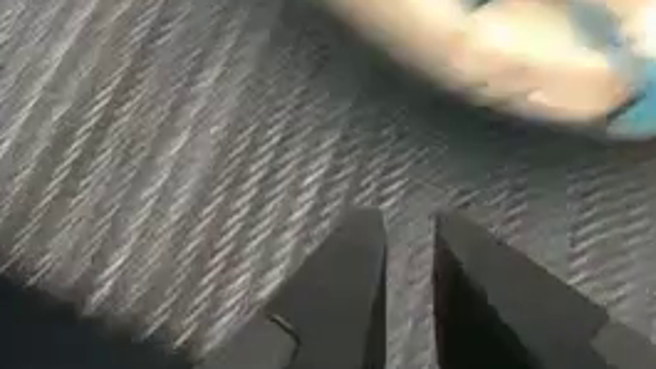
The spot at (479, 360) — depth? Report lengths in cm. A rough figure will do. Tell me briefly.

It's roughly 8 centimeters from the lens.

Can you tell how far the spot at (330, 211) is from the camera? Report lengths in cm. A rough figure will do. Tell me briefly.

Depth: 21 centimeters.

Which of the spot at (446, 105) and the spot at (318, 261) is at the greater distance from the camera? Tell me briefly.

I think the spot at (446, 105).

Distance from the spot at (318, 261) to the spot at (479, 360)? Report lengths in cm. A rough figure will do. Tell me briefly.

Straight line: 2 centimeters.

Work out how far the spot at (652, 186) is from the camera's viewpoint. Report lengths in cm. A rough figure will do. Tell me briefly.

The depth is 25 centimeters.

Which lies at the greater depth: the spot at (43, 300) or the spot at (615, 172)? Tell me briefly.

The more distant is the spot at (615, 172).

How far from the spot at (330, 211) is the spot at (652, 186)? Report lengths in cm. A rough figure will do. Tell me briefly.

Roughly 11 centimeters in a straight line.

